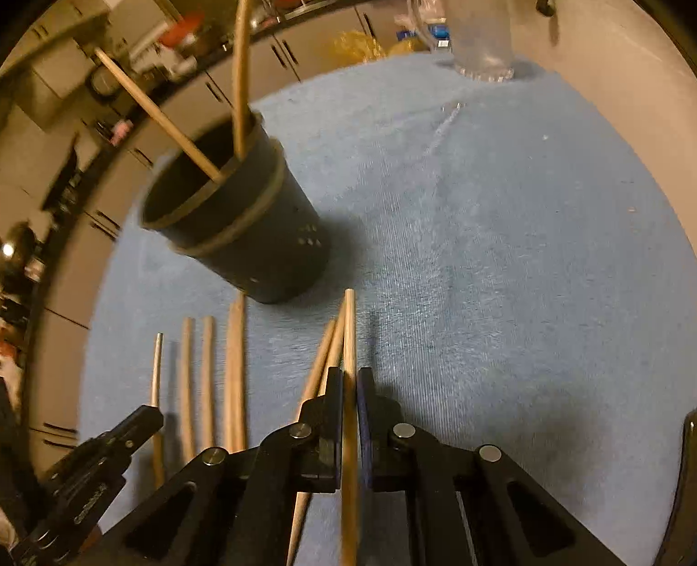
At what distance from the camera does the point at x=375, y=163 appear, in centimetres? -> The camera is 21.5 cm from the point at x=375, y=163.
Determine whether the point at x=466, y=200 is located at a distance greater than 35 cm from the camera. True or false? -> false
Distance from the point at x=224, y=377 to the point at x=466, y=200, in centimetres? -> Just about 20.5 cm.
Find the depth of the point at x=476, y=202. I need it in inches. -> Roughly 6.6 in from the viewpoint.
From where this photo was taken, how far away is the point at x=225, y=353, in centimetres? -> The camera is 18.0 cm from the point at x=225, y=353.
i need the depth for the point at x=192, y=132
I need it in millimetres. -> It's roughly 1208 mm from the lens.
